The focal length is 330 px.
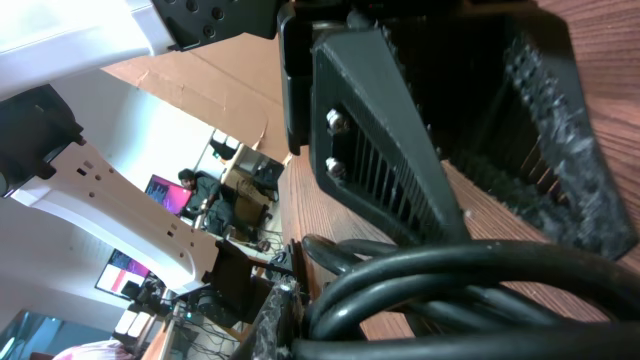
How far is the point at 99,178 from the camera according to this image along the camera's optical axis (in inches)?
12.71

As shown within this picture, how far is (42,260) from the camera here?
3126mm

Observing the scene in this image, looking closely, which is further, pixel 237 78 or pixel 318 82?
pixel 237 78

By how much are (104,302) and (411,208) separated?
422.9cm

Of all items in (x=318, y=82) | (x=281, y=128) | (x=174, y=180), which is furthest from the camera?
(x=174, y=180)

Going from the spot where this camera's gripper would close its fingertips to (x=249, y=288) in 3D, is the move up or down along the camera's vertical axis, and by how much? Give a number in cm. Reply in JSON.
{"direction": "down", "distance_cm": 11.2}

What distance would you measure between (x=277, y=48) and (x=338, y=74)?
0.80 m

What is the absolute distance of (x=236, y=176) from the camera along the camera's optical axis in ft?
10.76

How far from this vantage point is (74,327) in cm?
336.7

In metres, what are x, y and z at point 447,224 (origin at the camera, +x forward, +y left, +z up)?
(0.075, -0.030, -0.011)

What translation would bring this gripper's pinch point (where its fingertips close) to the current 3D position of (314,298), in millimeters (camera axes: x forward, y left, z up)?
(350, 4, -130)

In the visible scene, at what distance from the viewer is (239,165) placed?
129.01 inches

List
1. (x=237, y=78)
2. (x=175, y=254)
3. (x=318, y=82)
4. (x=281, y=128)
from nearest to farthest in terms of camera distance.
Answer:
1. (x=318, y=82)
2. (x=175, y=254)
3. (x=237, y=78)
4. (x=281, y=128)

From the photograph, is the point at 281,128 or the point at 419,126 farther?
the point at 281,128

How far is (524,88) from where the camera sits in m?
0.10

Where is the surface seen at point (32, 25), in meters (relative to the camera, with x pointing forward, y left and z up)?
(0.196, 0.173, 0.093)

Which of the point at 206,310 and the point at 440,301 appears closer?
the point at 440,301

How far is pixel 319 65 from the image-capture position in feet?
0.33

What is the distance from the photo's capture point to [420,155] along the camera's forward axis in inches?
3.17

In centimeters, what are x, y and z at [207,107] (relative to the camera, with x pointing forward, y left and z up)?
(81.9, 27.7, 17.9)

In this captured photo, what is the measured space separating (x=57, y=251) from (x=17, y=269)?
0.38 m

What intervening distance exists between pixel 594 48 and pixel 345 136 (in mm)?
267

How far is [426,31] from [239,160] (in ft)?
10.70

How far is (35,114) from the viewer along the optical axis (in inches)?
11.13

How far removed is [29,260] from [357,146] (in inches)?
163.55

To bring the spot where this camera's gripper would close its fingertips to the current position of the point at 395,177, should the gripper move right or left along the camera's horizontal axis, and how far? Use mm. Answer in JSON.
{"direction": "right", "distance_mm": 22}

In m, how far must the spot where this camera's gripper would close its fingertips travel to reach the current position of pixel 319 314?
0.02
